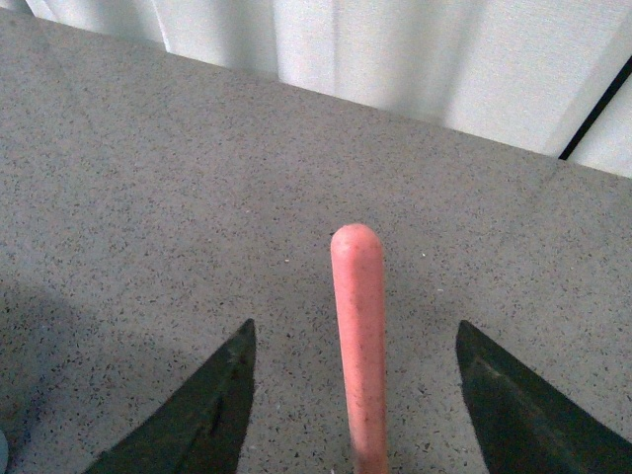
Give me the range from the camera to point 370,247. Tell me briefly. Around 6.2 centimetres.
Can you see whether point 31,425 or point 87,268 is farther from the camera? Answer in a sentence. Point 87,268 lies farther out.
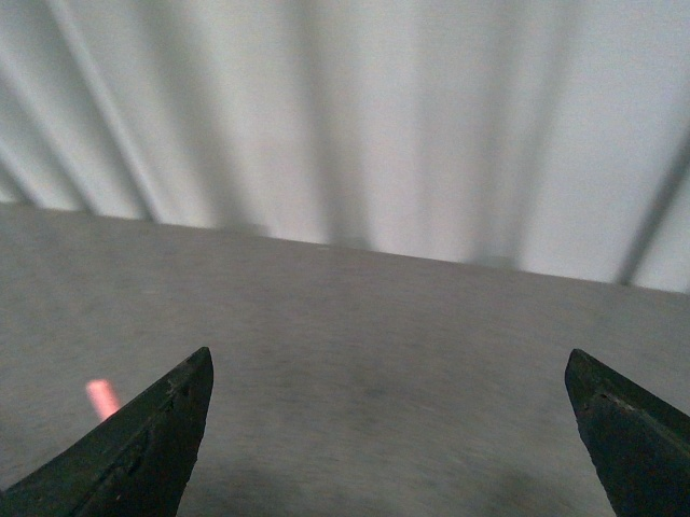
Give me the range from the camera to point 441,129. Tell me briefly. Around 43.8 centimetres.
Can you see whether point 490,344 or point 19,154 is farther from the camera? Answer in a sentence. Point 19,154 lies farther out.
